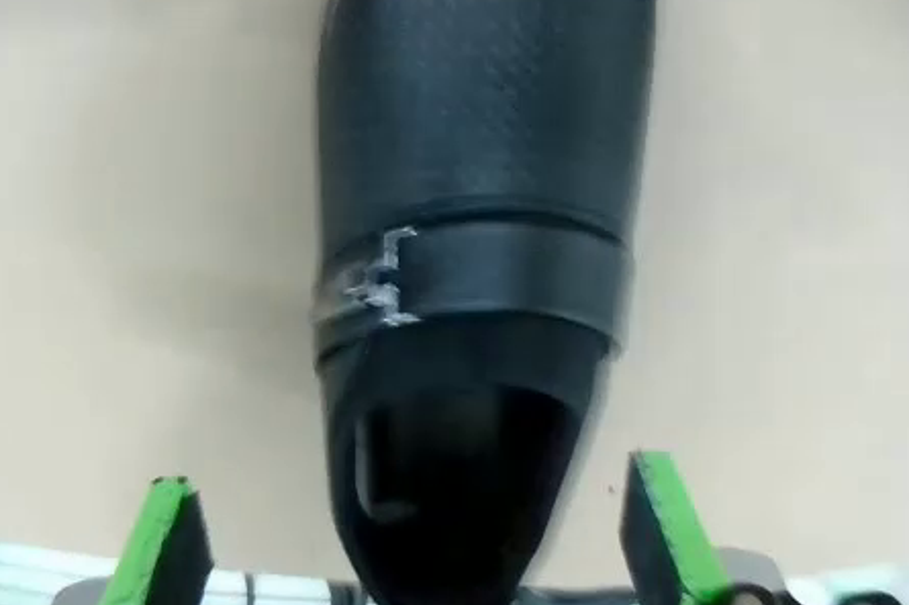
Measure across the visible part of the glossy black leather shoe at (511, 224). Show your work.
Real size ≈ 8.2 cm
Edges: (322, 209), (630, 234)
Size in pixels = √((630 − 322)² + (234 − 209)²) = 309 px
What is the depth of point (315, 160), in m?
0.238
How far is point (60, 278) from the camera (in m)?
0.253
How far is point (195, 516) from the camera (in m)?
0.129
